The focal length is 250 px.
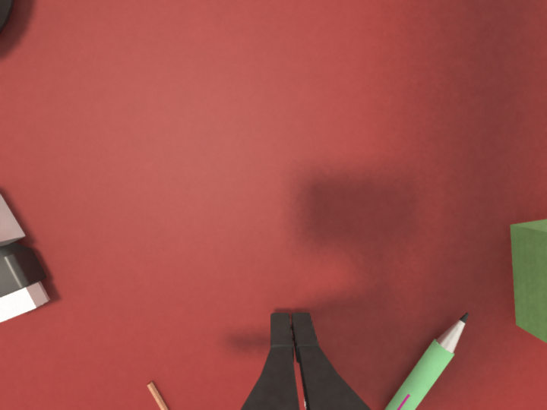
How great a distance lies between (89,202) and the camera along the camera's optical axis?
13.5 cm

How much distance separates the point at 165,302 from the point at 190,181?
6.9cm

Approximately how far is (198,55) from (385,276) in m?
0.153

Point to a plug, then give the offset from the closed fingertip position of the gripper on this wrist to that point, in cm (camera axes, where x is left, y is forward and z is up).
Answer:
(20, 281), offset (13.3, -1.1, 2.4)

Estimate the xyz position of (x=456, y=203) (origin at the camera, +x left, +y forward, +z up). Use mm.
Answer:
(-99, 137, 1)

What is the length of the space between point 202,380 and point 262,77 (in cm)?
17.0

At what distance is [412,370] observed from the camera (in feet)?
0.472

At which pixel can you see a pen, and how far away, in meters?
[428,369], 0.137 meters

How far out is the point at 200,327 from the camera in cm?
14.3

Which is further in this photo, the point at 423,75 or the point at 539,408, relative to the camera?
the point at 539,408

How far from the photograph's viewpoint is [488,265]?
0.141 metres

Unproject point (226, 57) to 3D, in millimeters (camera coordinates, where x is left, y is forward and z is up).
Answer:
(24, 128, 74)

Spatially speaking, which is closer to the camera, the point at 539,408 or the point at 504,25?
the point at 504,25

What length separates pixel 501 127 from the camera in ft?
0.436

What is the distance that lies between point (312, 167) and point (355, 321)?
9.0 cm

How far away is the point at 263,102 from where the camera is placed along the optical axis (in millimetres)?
130

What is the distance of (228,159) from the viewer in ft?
0.437

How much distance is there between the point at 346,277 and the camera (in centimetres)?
14.1
